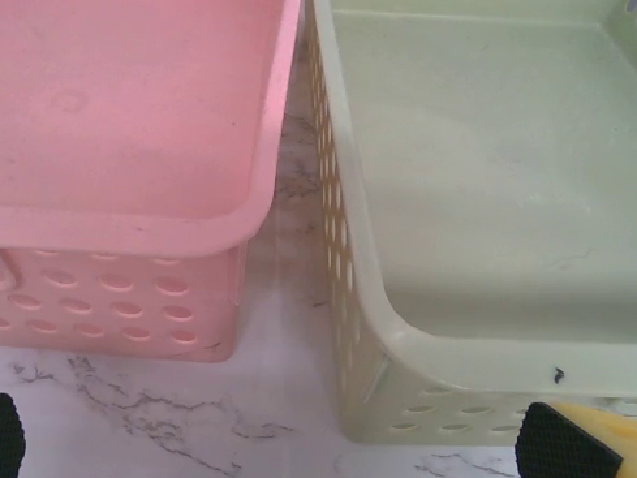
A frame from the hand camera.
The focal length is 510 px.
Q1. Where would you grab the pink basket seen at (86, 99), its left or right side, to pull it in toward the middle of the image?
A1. right

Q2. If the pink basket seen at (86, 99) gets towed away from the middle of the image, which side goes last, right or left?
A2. right

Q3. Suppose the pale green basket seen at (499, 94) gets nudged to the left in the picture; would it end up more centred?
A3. yes

